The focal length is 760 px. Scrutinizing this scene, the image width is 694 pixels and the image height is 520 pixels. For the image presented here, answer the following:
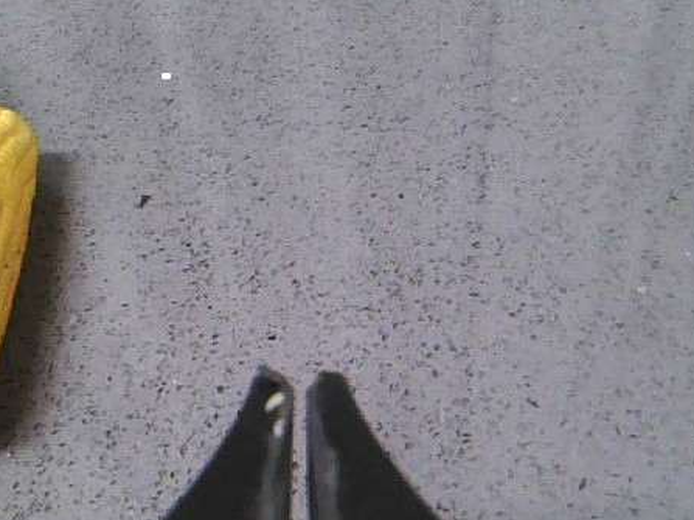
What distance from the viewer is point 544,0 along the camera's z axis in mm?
421

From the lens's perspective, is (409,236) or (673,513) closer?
(673,513)

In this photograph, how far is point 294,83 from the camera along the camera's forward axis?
0.383 meters

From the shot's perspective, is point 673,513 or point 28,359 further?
point 28,359

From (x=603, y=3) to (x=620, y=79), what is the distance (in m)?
0.071

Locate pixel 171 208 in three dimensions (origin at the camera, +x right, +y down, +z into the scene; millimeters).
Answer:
(-76, -22, 325)

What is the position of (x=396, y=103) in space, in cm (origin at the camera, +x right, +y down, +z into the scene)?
(2.4, -7.6, 36.6)

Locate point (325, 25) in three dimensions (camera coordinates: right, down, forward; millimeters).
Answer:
(-12, -131, 419)

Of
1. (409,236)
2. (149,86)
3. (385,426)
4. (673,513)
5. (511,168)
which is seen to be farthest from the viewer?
(149,86)

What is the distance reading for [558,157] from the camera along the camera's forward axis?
332mm

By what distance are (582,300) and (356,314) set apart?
8.1 cm

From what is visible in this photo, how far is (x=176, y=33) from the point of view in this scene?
1.394ft

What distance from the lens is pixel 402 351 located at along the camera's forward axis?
0.268m

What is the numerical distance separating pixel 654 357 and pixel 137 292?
0.611ft

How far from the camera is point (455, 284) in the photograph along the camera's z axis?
0.287 metres

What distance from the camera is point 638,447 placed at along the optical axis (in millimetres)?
240

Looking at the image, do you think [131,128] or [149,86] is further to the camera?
[149,86]

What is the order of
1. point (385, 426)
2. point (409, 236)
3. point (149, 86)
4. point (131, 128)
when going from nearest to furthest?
point (385, 426) < point (409, 236) < point (131, 128) < point (149, 86)

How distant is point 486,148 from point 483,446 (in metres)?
0.146

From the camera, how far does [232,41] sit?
0.415 metres

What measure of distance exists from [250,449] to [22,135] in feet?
0.872

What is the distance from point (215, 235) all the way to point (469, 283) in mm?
105

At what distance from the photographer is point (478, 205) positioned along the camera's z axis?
31.5 cm
